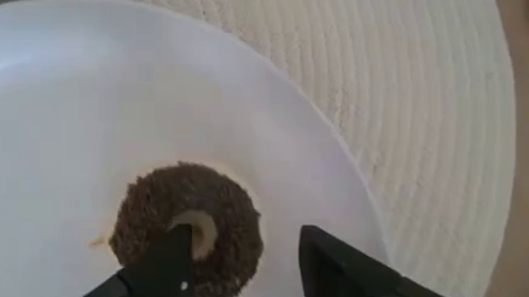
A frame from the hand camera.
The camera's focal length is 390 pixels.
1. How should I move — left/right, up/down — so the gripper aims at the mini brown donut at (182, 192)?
0.020 m left; 0.010 m up.
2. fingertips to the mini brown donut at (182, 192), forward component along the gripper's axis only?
0.017 m.
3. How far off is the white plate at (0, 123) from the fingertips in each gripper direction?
0.086 m left; 0.026 m up; 0.042 m forward.
